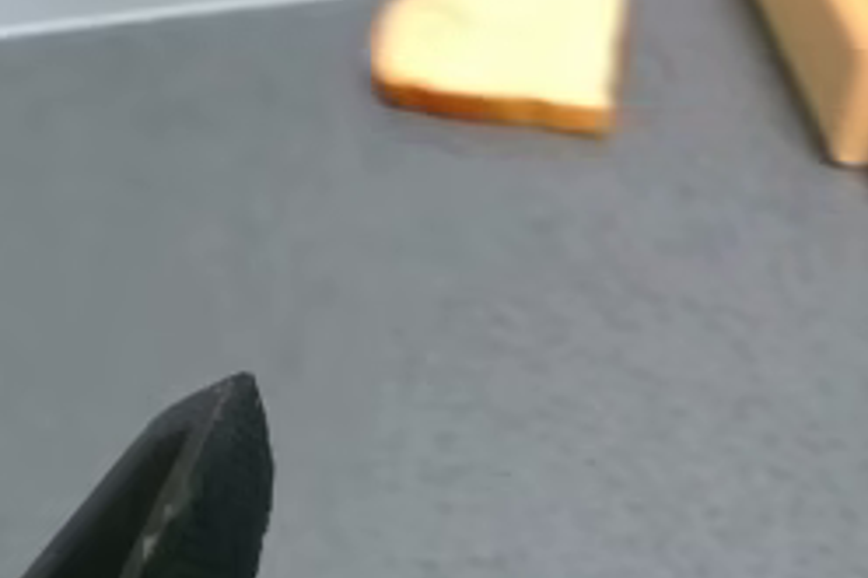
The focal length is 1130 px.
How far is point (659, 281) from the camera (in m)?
0.543
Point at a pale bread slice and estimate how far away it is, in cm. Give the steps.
Pixel: (498, 47)
Opposite edges: (372, 44), (616, 59)
Span in the image = sqrt((616 - 372)**2 + (59 - 44)**2) = 244 px
Physical span ~ 13.1 cm
Distance from the camera = focal length * physical span / span in the image = 1130 * 13.1 / 244 = 60.7 cm
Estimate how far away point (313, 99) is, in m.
0.610
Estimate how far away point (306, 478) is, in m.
0.479
